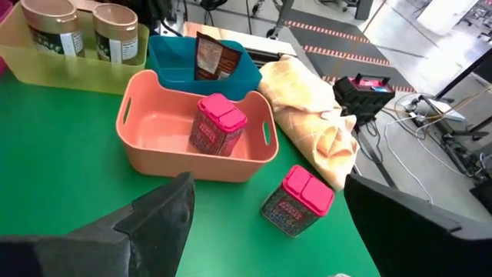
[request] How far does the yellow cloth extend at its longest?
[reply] 27.8 centimeters
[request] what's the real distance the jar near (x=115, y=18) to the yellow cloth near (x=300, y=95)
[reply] 33.2 centimeters
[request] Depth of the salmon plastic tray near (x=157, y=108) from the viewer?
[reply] 40.1 centimeters
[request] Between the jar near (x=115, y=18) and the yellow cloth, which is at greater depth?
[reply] The yellow cloth
